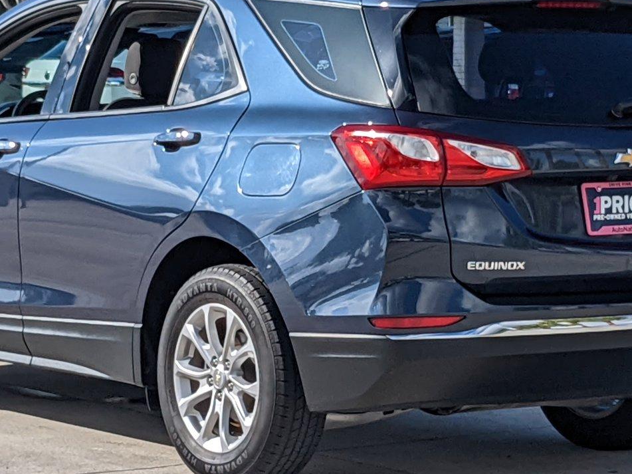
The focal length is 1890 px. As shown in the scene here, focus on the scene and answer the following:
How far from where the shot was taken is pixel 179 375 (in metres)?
6.38

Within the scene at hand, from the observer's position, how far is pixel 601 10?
20.4ft

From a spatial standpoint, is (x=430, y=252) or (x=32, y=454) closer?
(x=430, y=252)

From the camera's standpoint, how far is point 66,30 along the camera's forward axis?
24.6ft

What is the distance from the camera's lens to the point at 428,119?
5741 millimetres

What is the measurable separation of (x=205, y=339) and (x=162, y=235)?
0.38 m

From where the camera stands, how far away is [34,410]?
7.79 meters

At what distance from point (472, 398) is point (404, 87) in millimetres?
983

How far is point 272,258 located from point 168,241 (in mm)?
513

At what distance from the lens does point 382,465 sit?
676cm

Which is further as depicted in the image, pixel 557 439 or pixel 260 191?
pixel 557 439

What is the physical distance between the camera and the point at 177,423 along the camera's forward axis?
6.40 m

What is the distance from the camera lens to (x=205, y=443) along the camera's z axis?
6.31 metres

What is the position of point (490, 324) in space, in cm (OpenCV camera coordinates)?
(53, 26, 574)

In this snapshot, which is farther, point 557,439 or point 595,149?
point 557,439

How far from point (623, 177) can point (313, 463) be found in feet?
5.24

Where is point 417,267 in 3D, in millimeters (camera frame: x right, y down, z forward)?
(306, 92, 5693)

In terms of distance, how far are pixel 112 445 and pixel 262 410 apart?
3.96 ft

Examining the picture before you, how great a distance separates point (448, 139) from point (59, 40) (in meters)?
2.41

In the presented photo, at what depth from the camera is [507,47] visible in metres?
6.00

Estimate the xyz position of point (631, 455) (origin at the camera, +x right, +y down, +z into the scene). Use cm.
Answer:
(117, 81, 700)
